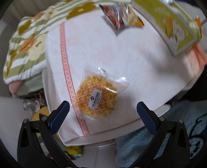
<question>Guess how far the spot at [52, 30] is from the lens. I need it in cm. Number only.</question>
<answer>23.9</answer>
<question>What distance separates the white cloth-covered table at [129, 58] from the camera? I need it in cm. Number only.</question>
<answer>19.9</answer>
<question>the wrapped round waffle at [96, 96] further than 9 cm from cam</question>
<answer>yep</answer>
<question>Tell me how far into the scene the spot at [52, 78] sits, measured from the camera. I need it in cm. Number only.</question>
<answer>19.6</answer>
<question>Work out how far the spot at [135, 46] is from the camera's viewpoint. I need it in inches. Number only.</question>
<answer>8.1</answer>
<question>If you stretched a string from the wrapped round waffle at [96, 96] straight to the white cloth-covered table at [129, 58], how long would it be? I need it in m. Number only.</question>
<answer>0.130</answer>
